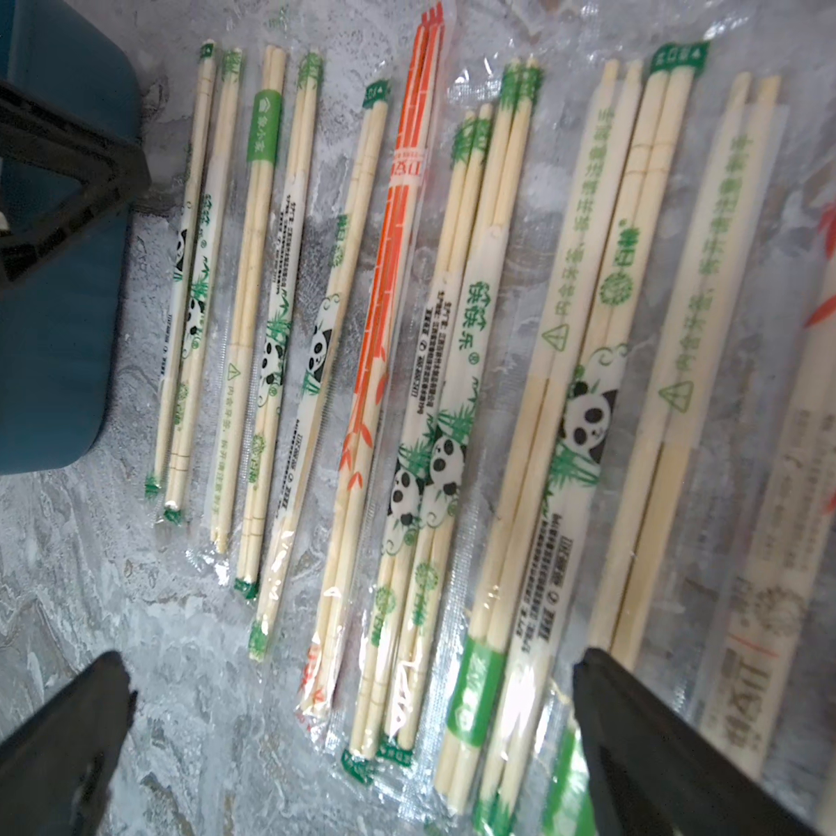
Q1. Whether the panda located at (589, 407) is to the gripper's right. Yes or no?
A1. yes

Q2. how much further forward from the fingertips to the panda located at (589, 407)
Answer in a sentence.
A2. Depth-wise, along the approach, the panda located at (589, 407) lies in front of the fingers by 4.9 cm.

